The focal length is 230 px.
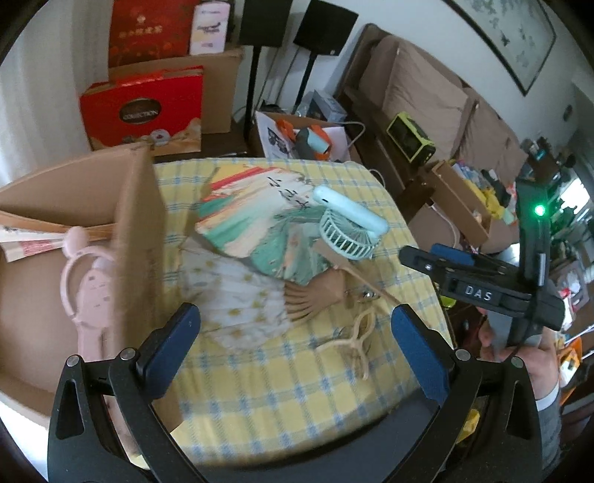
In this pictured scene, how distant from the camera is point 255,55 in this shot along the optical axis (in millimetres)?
584

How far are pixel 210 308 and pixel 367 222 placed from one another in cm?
19.8

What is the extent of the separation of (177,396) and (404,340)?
0.20m

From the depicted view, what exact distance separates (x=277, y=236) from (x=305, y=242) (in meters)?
0.03

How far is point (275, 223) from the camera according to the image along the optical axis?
27.6cm

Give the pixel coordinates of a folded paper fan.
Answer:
[33,237]

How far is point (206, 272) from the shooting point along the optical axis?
0.23 meters

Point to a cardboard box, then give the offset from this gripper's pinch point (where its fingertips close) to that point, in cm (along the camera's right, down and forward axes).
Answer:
(137, 223), offset (-12.0, -4.9, 1.7)

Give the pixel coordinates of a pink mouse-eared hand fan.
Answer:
[89,289]

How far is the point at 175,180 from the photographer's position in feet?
0.93

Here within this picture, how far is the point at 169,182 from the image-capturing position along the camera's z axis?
0.28 meters

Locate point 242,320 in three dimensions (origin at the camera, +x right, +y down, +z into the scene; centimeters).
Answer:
(-4.9, 7.8, 21.2)

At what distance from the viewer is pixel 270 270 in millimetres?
228

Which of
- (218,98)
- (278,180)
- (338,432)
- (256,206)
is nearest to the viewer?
(338,432)

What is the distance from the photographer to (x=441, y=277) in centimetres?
14.7

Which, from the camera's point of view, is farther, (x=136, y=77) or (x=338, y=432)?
(x=136, y=77)

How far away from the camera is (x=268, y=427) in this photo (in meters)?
0.16

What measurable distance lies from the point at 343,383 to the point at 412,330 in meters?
0.17

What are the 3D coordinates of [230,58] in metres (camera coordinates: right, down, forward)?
(-0.163, -0.478, 0.439)

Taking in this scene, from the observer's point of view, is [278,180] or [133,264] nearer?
[133,264]

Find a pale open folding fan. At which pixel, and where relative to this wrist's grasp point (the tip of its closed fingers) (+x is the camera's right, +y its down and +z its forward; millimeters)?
(230,293), offset (-63, 18, 93)
